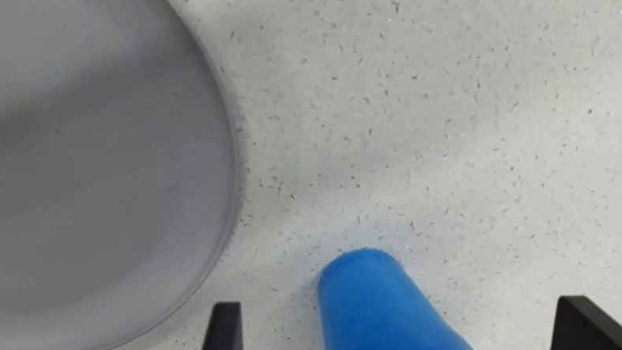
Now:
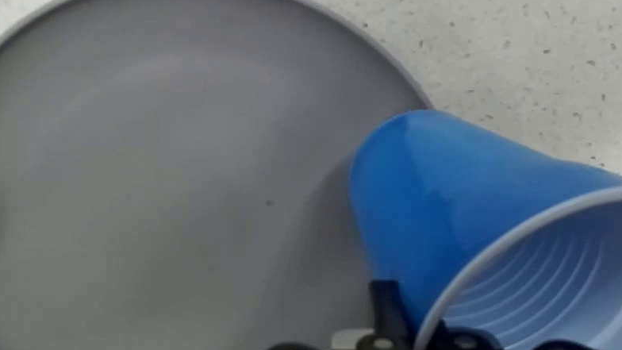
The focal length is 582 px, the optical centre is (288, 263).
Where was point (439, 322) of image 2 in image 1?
on the gripper
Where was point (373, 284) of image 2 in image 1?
on the gripper
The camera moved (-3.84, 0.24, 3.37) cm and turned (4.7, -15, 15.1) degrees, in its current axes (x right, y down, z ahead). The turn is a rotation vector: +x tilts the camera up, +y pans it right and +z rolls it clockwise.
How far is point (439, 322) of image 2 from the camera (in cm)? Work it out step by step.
Same point in image 1: it moves with the camera, so can't triangulate
Depth ~ 14.0 cm
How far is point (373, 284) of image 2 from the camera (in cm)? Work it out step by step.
Same point in image 1: it moves with the camera, so can't triangulate
Depth ~ 16.5 cm
